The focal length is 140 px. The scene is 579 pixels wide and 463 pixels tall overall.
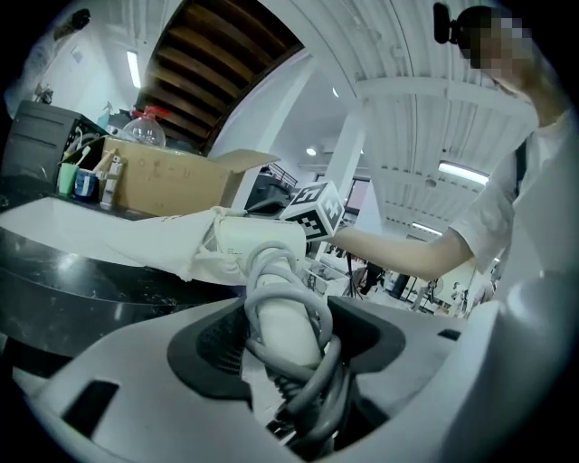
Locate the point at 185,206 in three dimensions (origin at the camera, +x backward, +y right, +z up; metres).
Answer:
(-0.494, -0.437, 0.105)

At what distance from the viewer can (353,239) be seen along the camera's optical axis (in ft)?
0.778

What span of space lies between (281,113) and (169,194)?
96.1 cm

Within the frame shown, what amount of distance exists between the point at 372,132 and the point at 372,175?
120.3 cm

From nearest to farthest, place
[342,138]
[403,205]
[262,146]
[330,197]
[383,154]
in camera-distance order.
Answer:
[330,197]
[262,146]
[342,138]
[383,154]
[403,205]

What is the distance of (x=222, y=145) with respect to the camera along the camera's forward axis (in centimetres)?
154.9

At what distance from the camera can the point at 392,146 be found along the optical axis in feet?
5.892

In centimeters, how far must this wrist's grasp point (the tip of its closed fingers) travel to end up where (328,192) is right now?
15.1

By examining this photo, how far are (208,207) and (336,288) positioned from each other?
2.806ft

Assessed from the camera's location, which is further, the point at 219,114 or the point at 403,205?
the point at 403,205

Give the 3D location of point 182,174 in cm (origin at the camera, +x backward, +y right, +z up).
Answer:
(-43.1, -41.2, 22.0)

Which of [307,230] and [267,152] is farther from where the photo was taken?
[267,152]

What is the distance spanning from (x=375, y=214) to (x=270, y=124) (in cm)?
572.5

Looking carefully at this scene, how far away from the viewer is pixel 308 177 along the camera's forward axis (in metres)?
6.260

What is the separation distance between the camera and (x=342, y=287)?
917mm

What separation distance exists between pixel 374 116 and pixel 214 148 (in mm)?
2485

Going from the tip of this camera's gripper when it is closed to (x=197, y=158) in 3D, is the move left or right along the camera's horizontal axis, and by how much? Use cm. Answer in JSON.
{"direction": "left", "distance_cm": 36.1}

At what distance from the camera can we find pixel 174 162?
1.286ft

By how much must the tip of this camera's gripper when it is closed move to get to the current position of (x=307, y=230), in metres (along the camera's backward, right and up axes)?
(-0.103, 0.021, 0.055)

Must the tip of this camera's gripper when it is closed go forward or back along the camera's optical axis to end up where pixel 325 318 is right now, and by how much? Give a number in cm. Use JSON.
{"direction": "back", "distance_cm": 2.9}

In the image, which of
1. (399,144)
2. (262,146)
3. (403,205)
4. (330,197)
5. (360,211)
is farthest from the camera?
(360,211)

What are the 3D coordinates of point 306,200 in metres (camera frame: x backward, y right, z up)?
(-0.201, 0.027, 0.047)

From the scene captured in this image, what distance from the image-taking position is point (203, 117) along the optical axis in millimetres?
1404

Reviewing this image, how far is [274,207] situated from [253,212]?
4.7 centimetres

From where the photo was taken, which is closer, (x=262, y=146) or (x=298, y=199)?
(x=298, y=199)

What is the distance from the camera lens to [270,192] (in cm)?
111.1

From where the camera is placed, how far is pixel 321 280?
70.9cm
